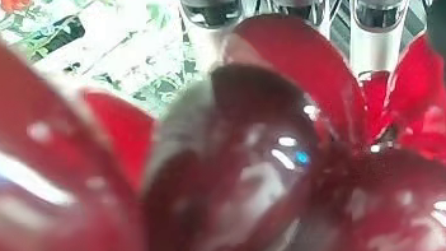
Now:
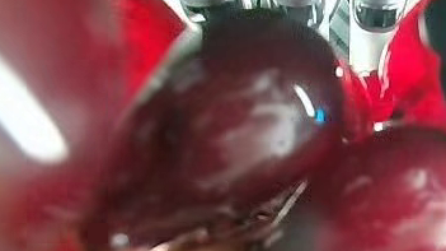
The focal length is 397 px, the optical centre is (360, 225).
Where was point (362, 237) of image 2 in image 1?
moved
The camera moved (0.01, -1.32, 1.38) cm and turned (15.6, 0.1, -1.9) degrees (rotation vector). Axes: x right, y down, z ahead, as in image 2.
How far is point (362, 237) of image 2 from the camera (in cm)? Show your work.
In image 1: it moved, so can't triangulate
Depth ≈ 8.7 cm
